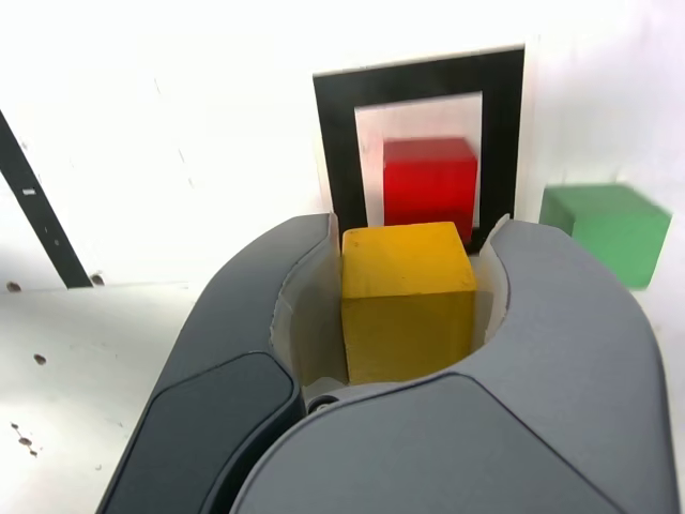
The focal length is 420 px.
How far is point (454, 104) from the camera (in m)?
0.202
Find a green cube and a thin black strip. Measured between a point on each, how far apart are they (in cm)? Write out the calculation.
Green cube: pixel (609, 229), depth ~ 18.5 cm
Thin black strip: pixel (37, 205), depth ~ 25.1 cm
Gap across the image ~ 30.4 cm
Depth gap = 25.1 - 18.5 = 6.6 cm
Total distance = sqrt(gap across the image**2 + depth gap**2) = sqrt(30.4**2 + 6.6**2) = 31.1 cm
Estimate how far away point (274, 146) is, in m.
0.220
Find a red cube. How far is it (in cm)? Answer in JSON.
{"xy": [428, 180], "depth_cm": 18.1}
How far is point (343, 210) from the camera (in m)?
0.235
